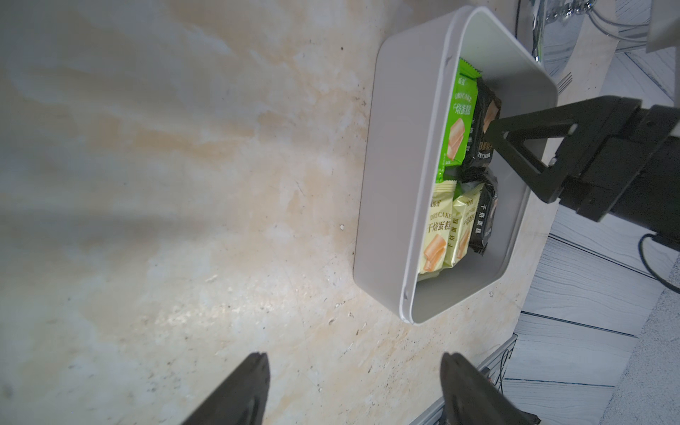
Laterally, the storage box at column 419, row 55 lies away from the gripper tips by 4 cm right.
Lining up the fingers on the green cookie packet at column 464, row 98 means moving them 9 cm right and 8 cm up.
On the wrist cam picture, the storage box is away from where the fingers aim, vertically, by 11 cm up.
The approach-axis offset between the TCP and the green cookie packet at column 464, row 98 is 15 cm.
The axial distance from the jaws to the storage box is 9 cm.
